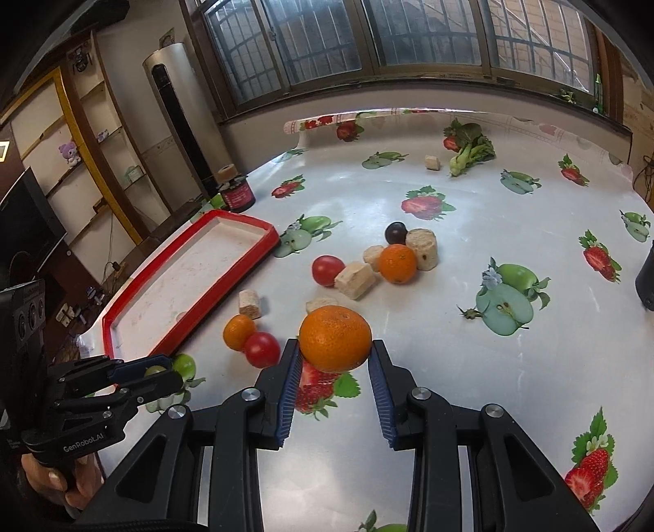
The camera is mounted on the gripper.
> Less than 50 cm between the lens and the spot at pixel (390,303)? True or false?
true
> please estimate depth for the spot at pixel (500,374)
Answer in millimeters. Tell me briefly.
The camera is separated from the spot at pixel (500,374) by 156 mm.
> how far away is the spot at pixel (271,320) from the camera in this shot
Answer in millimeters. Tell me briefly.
The spot at pixel (271,320) sits 251 mm from the camera.
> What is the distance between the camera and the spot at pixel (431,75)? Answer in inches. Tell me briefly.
The camera is separated from the spot at pixel (431,75) by 33.7 in.
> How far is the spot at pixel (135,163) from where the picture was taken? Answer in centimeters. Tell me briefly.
The spot at pixel (135,163) has a depth from the camera of 139.7 cm.
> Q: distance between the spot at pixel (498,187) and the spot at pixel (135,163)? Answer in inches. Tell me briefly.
Going straight from the spot at pixel (498,187) to the spot at pixel (135,163) covers 90.3 in.
